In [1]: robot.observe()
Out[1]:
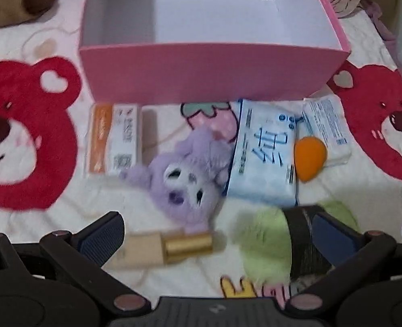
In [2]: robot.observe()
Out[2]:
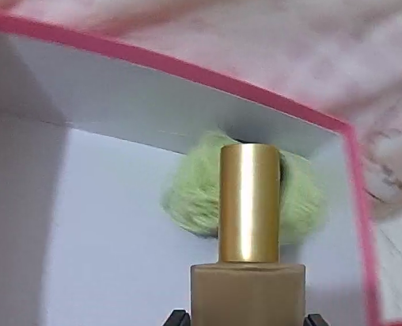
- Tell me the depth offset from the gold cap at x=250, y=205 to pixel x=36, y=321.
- 9.7 cm
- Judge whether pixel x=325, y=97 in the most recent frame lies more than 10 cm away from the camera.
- yes
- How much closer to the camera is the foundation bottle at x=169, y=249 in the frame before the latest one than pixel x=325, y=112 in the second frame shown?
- 4.7 cm
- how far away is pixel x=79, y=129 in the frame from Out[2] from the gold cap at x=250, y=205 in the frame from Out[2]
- 21.5 cm
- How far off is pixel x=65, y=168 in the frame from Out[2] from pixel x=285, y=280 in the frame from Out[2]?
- 22.1 cm
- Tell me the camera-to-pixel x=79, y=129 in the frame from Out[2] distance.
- 33.8 cm
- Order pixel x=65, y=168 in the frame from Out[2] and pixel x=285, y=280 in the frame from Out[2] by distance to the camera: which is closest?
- pixel x=285, y=280 in the frame from Out[2]
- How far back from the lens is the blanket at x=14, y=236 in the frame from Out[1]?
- 26.0 cm
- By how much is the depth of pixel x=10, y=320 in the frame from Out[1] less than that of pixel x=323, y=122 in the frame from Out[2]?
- 27.2 cm
